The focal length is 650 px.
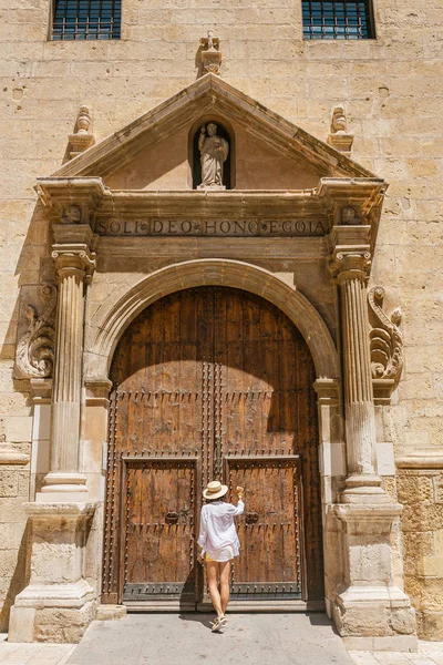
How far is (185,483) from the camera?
6.95 metres

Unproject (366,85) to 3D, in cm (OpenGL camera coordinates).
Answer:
(177, 301, -793)

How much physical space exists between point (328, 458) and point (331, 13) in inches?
228

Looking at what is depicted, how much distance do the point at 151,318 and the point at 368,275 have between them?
249 cm

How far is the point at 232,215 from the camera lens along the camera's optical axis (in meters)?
7.29

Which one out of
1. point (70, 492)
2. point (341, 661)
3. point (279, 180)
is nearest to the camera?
point (341, 661)

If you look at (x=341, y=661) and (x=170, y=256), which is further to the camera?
(x=170, y=256)

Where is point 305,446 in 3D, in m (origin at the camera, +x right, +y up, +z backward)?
(0.91, -1.23, -7.04)

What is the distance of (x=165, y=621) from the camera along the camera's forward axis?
252 inches

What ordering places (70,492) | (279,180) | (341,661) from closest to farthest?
(341,661) → (70,492) → (279,180)

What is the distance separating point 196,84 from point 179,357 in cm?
311

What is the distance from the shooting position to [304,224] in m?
7.32

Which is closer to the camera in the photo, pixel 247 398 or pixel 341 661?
pixel 341 661

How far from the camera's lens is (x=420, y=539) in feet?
21.9

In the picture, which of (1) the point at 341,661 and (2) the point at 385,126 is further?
(2) the point at 385,126

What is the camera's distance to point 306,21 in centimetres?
852

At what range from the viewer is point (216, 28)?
8.10 meters

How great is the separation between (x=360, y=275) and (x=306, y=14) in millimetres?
3939

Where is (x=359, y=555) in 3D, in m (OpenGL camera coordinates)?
(1.29, -2.09, -6.07)

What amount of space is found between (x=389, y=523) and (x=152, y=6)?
6.74m

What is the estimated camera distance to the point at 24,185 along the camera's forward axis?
757cm

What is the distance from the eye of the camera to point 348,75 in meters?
7.97

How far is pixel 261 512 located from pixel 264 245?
290 cm
